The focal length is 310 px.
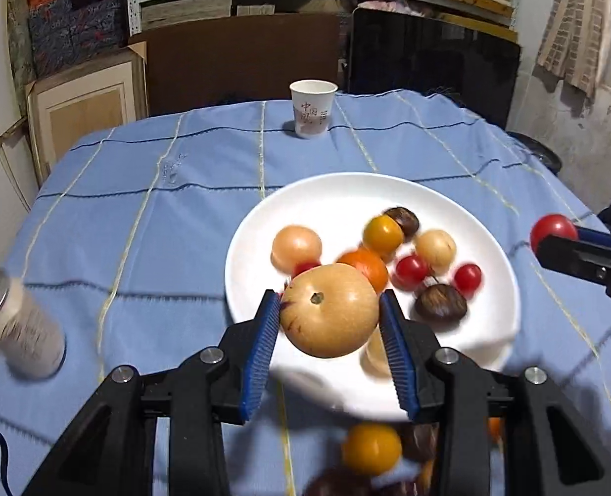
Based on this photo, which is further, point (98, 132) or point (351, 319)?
point (98, 132)

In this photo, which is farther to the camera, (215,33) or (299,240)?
(215,33)

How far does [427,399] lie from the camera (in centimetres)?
6.6

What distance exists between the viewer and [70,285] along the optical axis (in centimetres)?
24.6

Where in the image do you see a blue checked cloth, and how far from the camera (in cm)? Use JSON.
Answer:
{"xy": [145, 204], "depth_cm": 34.4}

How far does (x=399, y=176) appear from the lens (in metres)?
0.40

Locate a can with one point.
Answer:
(19,328)

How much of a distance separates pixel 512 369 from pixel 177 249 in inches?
13.36

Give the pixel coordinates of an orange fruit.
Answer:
[366,266]

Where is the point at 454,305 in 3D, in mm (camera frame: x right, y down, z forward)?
(119, 49, 222)

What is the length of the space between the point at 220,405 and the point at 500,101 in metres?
1.86

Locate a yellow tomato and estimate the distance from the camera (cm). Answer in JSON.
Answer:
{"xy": [383, 234], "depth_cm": 26.4}

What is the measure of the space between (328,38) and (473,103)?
82.7 cm

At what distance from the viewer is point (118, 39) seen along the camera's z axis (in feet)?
2.97

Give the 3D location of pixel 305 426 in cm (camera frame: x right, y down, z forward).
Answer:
(-0.2, 12.6, 18.9)

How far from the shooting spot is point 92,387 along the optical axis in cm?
18.9

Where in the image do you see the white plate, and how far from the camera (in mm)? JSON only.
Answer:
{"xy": [333, 200], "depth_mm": 325}

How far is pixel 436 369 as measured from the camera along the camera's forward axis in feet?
0.24

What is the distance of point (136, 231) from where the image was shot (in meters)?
0.31

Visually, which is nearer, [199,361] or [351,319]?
[199,361]

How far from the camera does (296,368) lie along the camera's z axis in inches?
7.59

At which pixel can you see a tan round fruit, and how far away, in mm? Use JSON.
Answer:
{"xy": [330, 311], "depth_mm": 113}

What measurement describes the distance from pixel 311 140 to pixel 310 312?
400 mm
